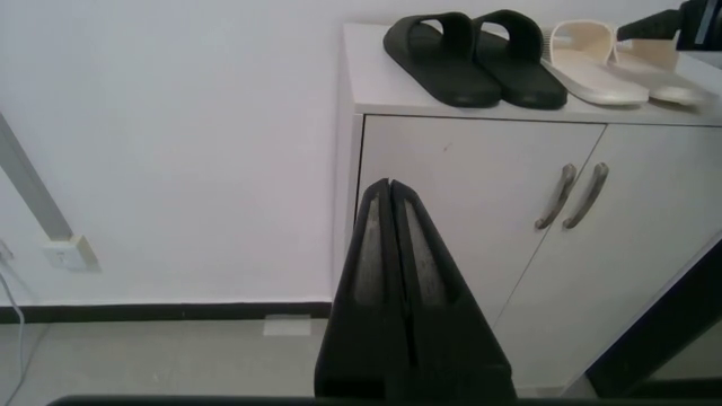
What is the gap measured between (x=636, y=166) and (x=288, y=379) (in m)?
0.699

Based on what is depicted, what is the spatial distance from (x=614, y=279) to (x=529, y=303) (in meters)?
0.119

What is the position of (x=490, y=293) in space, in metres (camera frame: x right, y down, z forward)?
(0.171, 0.111, 0.477)

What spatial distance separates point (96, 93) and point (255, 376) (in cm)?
58.3

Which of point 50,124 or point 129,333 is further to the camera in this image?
point 129,333

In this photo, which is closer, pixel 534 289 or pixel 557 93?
pixel 557 93

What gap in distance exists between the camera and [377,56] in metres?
0.368

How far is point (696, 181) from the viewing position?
0.396 meters

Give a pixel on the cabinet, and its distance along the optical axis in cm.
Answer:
(451, 186), 35.3 cm

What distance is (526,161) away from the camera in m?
0.346

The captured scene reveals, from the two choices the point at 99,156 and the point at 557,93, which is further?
the point at 99,156

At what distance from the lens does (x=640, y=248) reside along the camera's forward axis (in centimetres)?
45.9

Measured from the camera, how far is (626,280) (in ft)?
1.643

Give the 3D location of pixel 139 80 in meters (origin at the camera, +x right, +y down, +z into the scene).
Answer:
(-0.298, -0.174, 0.494)

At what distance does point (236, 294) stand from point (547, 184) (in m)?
0.648

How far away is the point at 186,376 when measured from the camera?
73.6 centimetres

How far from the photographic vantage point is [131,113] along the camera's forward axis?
51.9cm

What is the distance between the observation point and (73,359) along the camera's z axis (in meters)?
0.736
